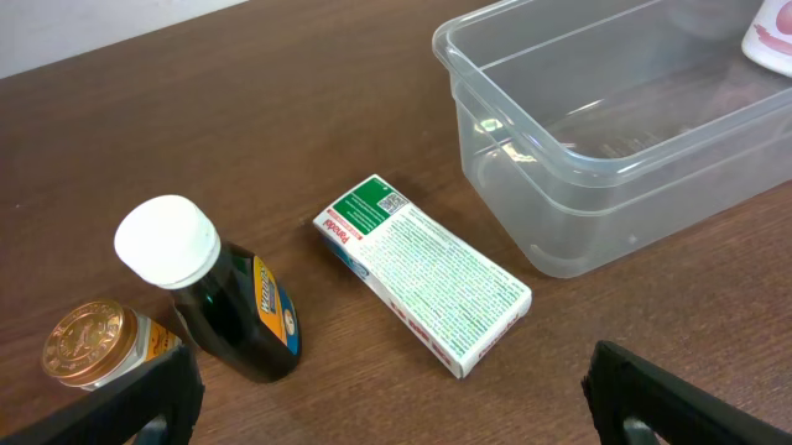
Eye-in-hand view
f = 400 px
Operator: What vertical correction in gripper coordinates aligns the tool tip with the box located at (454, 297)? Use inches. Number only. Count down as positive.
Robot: 1.9
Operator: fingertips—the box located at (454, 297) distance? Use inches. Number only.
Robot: 4.2
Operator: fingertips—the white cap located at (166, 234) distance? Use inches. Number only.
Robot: 3.7
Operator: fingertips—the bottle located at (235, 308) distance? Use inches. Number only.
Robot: 3.7
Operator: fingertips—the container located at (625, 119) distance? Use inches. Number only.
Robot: 11.0
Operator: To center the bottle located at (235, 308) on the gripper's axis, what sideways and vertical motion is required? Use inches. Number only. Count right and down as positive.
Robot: (-2.6, 1.2)
